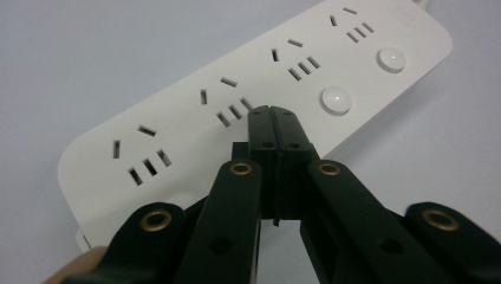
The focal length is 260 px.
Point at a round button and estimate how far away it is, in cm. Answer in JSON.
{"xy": [336, 99], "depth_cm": 12.5}
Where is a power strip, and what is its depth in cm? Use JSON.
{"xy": [179, 126], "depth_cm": 11.2}
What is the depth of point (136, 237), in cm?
5.6
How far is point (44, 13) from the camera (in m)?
0.170
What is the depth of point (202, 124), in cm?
11.4
